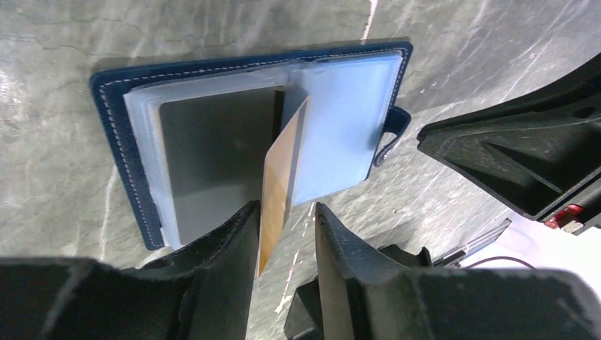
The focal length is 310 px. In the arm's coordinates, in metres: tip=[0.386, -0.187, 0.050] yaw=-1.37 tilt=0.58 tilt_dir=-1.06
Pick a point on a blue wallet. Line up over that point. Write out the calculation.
Blue wallet: pixel (197, 116)
Where the gripper would land: (262, 175)
Error right in the image ~ -0.027 m
Error up in the image ~ 0.047 m
Image right, in the arm's axes = (cos(yaw), sin(yaw)) = (cos(-1.37), sin(-1.37)) = (0.199, -0.980)
Image up, in the arm's axes = (-sin(yaw), cos(yaw)) = (0.980, 0.199)
Move = error right * image right + error up * image up = -0.027 * (0.199, -0.980) + 0.047 * (0.980, 0.199) = (0.041, 0.036) m
Target = tip + move = (0.386, -0.187) + (0.041, 0.036) = (0.427, -0.151) m
Length of the move = sqrt(0.041**2 + 0.036**2) = 0.055 m
Lined up before the move (within 0.02 m)? 0.055 >= 0.02, so no
